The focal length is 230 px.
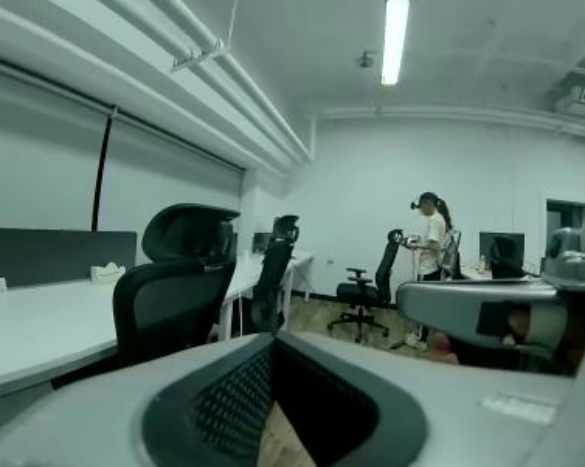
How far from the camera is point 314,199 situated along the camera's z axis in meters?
3.317

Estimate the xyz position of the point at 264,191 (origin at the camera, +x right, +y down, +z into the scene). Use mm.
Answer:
(-339, -518, 2830)

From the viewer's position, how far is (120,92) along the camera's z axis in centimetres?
99.2

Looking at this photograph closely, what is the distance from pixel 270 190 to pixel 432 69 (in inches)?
98.42

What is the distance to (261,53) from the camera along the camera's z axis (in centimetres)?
221.6

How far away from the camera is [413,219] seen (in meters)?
3.003

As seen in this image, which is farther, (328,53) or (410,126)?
(410,126)

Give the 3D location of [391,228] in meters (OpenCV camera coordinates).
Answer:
(1.334, -0.056, 3.071)

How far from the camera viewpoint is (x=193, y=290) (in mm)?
637

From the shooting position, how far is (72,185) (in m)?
0.947

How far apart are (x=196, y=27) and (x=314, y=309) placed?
297.4 centimetres

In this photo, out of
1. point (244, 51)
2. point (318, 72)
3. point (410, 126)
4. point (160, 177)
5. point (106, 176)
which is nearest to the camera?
point (106, 176)

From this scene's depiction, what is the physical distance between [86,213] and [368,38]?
9.547ft

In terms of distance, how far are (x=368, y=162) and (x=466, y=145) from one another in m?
1.425

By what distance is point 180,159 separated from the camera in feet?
5.706

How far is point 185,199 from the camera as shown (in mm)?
1836

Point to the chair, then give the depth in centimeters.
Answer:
[171,292], 53.7 centimeters

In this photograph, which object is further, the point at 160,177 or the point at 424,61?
the point at 424,61
